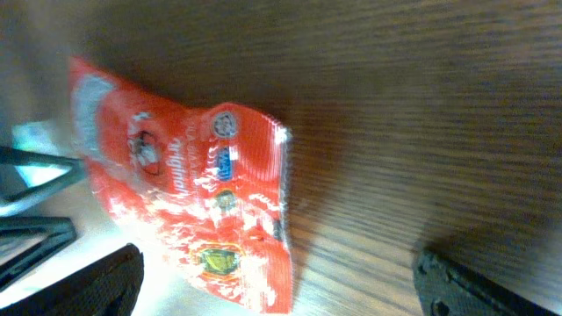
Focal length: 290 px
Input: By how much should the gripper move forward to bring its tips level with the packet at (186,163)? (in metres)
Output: 0.035 m
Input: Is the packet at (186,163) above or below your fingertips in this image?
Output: above
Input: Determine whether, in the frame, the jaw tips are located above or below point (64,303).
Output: above
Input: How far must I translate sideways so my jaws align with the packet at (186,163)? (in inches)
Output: left: 1.5 in
